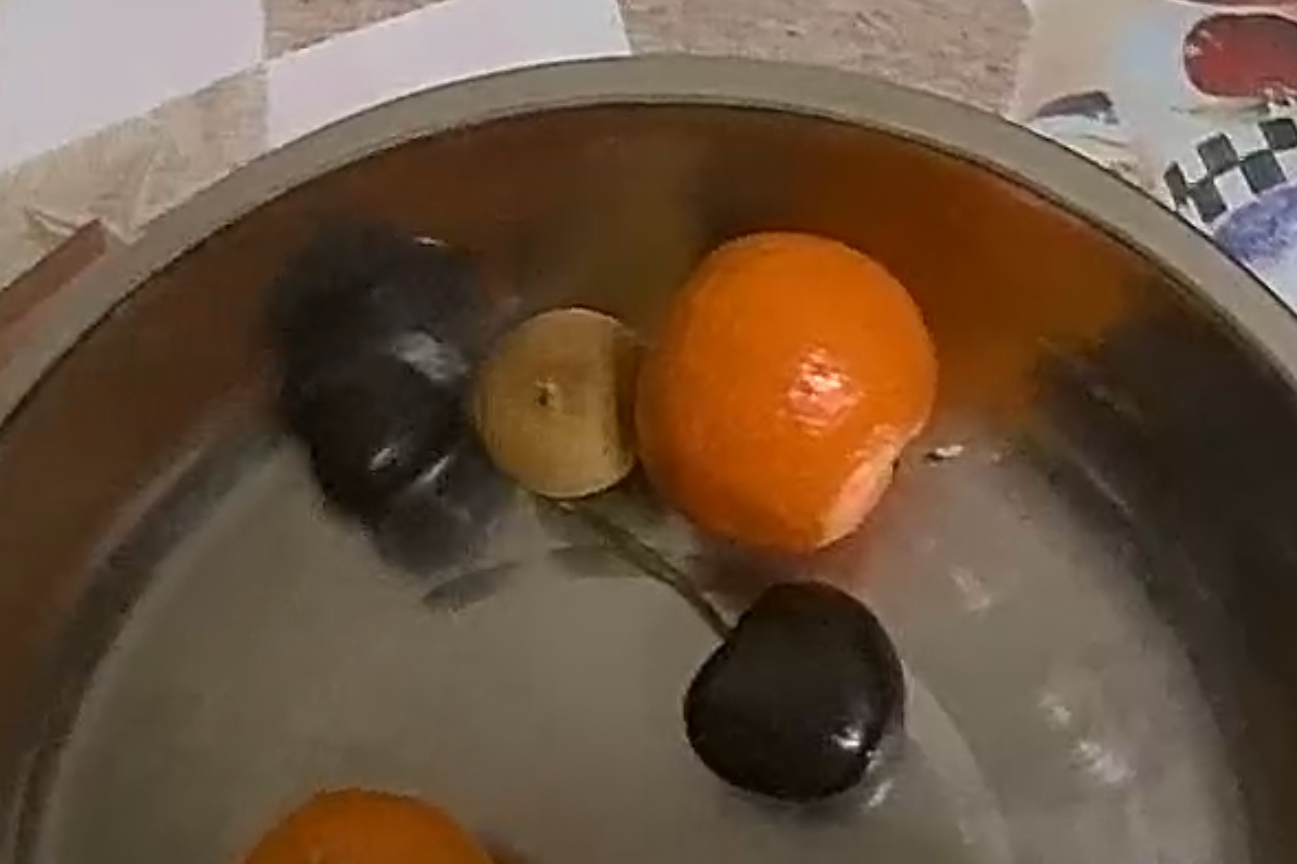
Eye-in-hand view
> What is the distance between the camera and the dark cherry at (792, 706)? Measure in mm. A rough figure will do.
Around 163 mm.
> need width of the dark cherry at (792, 706)
Measure in mm. A rough figure will do.
Around 24 mm.
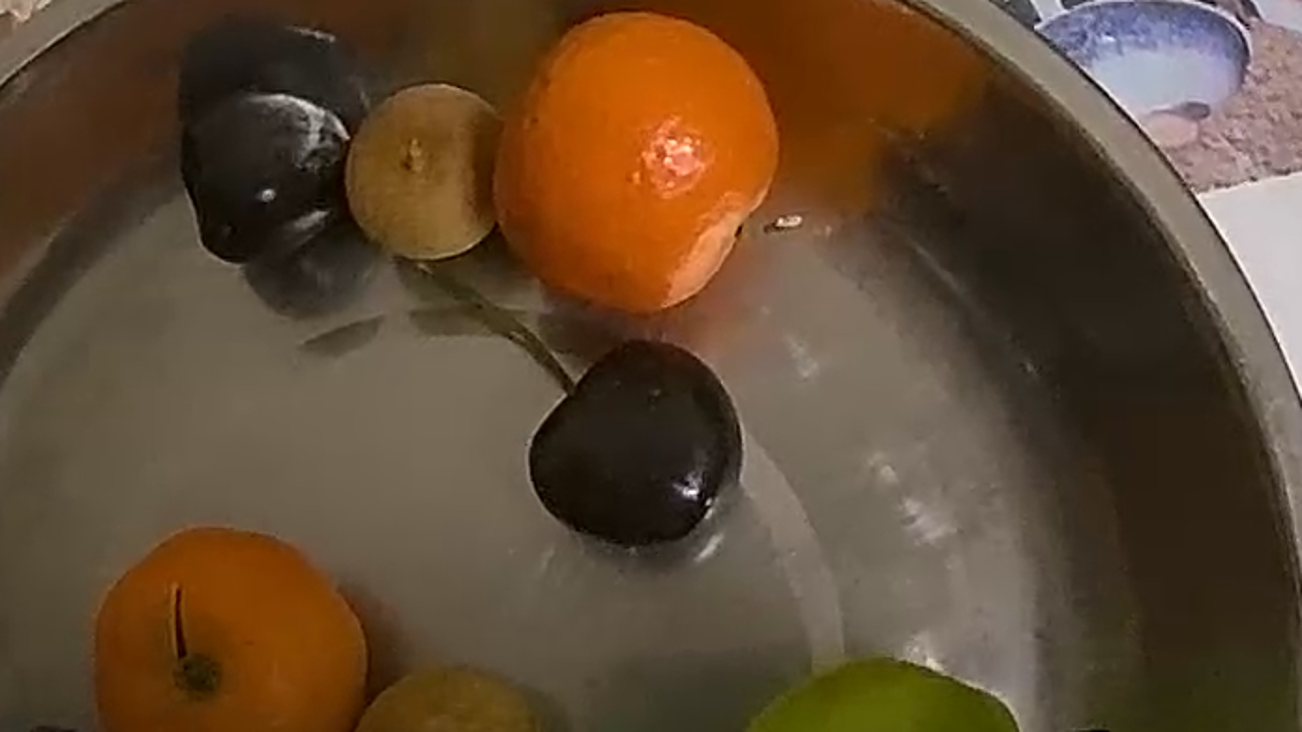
> What is the distance between the camera and the small brown kiwi-like fruit at (418, 176)? Measure in mm. A rough figure will do.
Around 160 mm.
